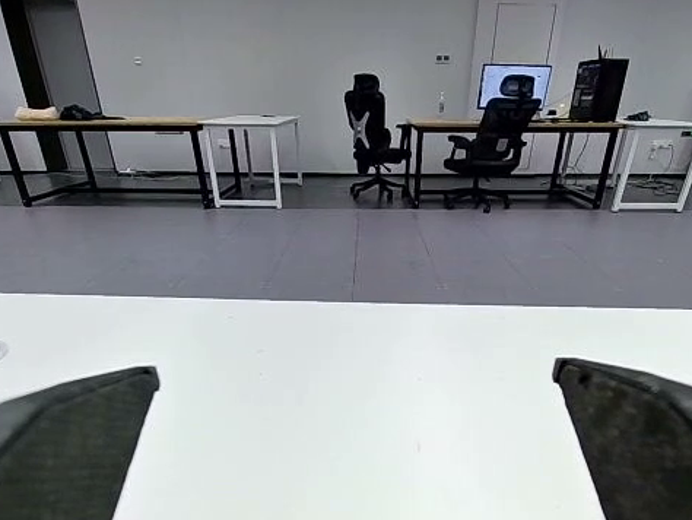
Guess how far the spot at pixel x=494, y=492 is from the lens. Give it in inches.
Approximately 8.3 inches.
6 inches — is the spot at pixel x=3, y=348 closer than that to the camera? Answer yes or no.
No.
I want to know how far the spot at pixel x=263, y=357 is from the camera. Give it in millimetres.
Approximately 332 millimetres.
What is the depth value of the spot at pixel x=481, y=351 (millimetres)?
Approximately 331 millimetres.
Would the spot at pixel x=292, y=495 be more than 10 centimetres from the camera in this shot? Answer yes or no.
Yes.
